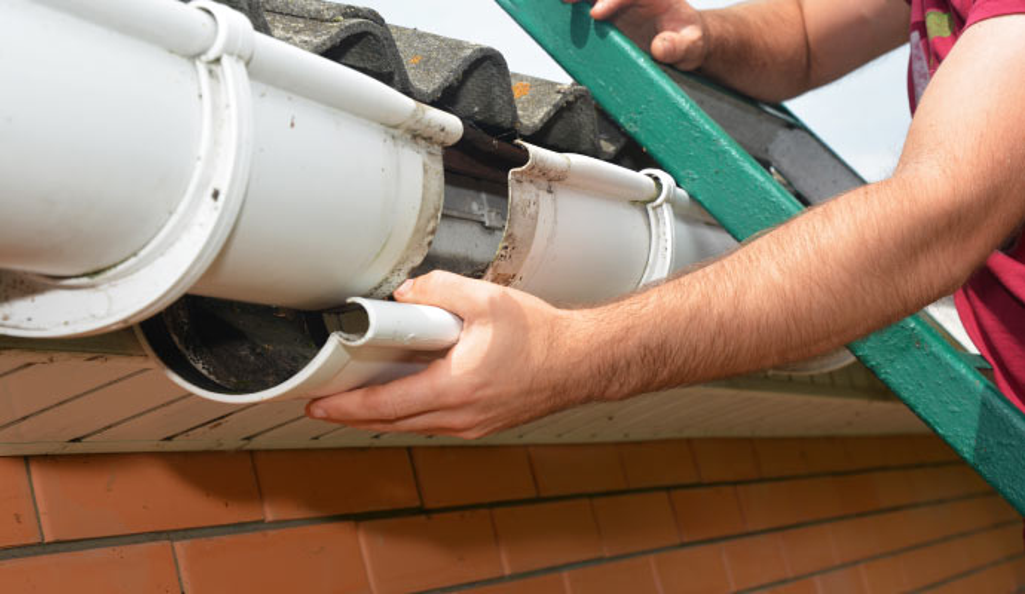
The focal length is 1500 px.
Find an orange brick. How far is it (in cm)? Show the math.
Position in the image: (143, 492)
Edge pixels: (36, 498), (256, 489)
Apparent size = sqrt((256 - 36)^2 + (498 - 489)^2) = 220 px
Real size: about 19.0 cm
Depth = focal length * real size / apparent size = 1500 * 19.0 / 220 = 129.5 cm
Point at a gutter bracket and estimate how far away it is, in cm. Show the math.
Position in the image: (660, 229)
Edge pixels: (657, 282), (663, 171)
Apparent size = sqrt((663 - 657)^2 + (282 - 171)^2) = 111 px
Real size: about 10.0 cm
Depth = focal length * real size / apparent size = 1500 * 10.0 / 111 = 135.1 cm
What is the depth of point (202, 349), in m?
1.090
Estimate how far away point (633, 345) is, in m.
1.140
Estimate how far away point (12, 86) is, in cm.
85.2
